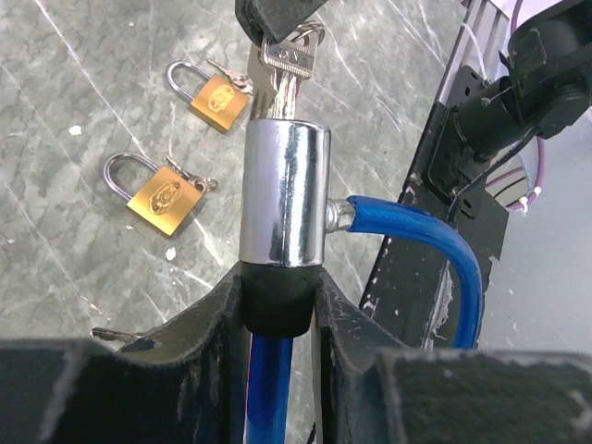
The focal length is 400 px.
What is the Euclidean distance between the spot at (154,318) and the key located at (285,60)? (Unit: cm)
17.2 centimeters

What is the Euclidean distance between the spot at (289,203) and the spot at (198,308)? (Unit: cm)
3.6 centimeters

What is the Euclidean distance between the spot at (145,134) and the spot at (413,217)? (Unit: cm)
19.5 centimeters

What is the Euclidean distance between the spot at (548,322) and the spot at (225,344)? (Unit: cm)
41.4 centimeters

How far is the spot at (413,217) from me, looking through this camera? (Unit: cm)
14.3 centimeters

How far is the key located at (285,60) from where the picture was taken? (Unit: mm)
117 millimeters

